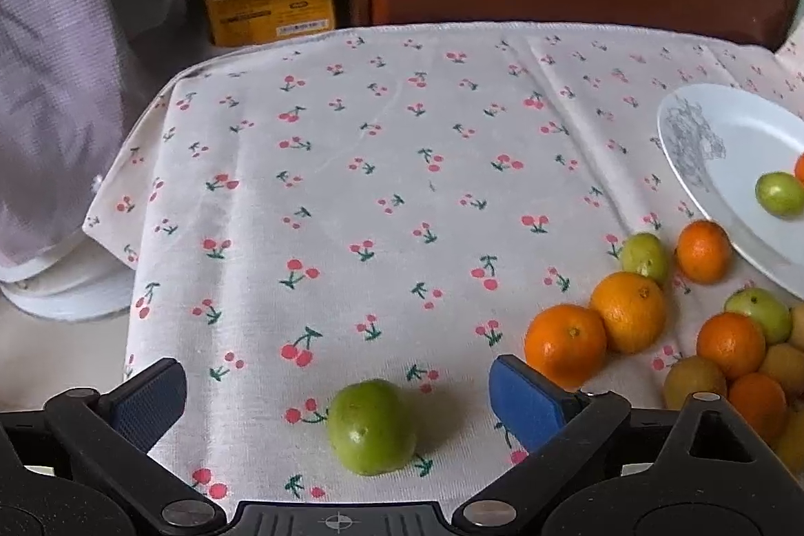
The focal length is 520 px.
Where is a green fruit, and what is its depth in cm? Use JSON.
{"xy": [372, 433], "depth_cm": 15.5}
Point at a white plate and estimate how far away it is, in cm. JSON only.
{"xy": [724, 137], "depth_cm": 27.6}
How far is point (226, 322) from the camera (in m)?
0.211
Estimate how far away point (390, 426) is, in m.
0.156
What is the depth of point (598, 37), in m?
0.362
